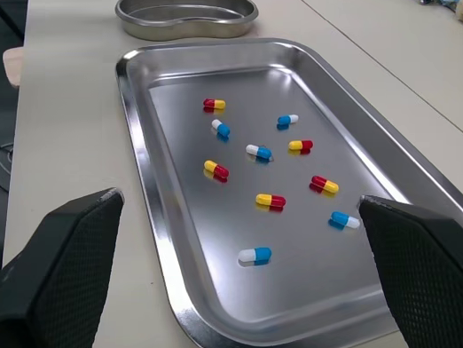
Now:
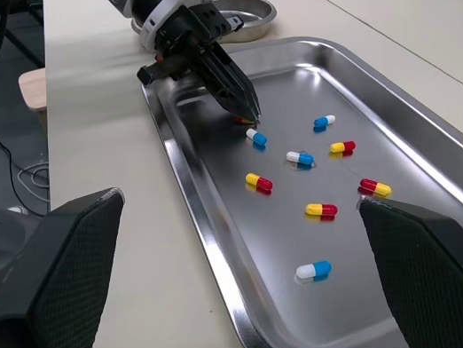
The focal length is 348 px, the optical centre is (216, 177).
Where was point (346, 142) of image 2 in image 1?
[304, 141]
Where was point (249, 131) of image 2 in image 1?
[214, 122]
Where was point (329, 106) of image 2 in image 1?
[294, 107]
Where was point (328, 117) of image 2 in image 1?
[291, 116]
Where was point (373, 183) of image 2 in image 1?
[323, 180]
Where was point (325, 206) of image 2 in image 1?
[274, 197]
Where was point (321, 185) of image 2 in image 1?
[275, 178]
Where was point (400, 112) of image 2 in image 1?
[358, 118]
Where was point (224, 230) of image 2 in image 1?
[177, 214]
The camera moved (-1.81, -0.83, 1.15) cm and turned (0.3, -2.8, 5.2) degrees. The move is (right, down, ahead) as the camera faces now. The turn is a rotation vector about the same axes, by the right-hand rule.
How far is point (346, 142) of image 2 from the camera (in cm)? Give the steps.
Match in image 1: (304, 141)
Lens distortion: small
Corrected for the turn = (304, 141) rotated by (-0.3, 2.8, -5.2) degrees = (319, 134)
Disparity in x = 319 - 346 = -27 px
Pixels from centre = 319 - 216 = 103 px
Depth = (focal length * move right - pixels from centre * move ahead) / disparity = (348 * (-1.81) - 103 * 1.15) / (-27) = (-629.88 - 118.45) / (-27) = -748.33 / (-27) = 27.7 cm
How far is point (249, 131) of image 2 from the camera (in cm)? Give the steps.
Match in image 1: (214, 122)
Lens distortion: small
Corrected for the turn = (214, 122) rotated by (-0.3, 2.8, -5.2) degrees = (226, 123)
Disparity in x = 226 - 249 = -23 px
Pixels from centre = 226 - 216 = 10 px
Depth = (focal length * move right - pixels from centre * move ahead) / disparity = (348 * (-1.81) - 10 * 1.15) / (-23) = (-629.88 - 11.5) / (-23) = -641.38 / (-23) = 27.9 cm
